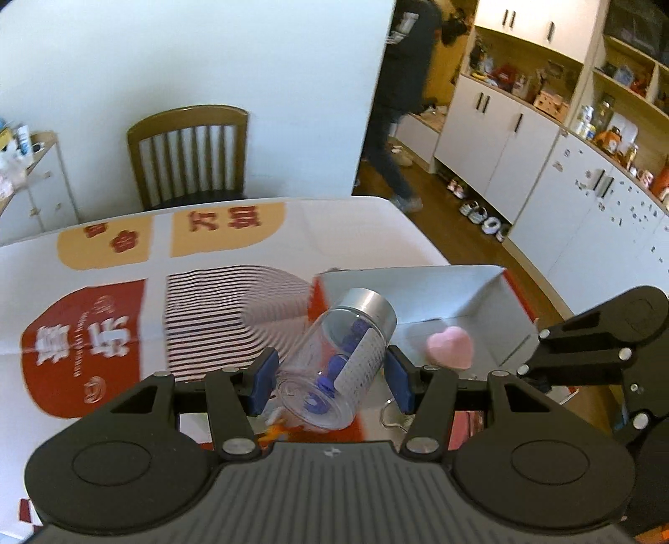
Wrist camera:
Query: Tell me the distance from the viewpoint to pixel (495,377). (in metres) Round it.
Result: 0.09 m
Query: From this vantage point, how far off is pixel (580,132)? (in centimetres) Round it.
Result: 129 cm
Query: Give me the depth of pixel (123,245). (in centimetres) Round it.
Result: 46 cm
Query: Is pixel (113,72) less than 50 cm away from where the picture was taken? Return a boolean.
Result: false
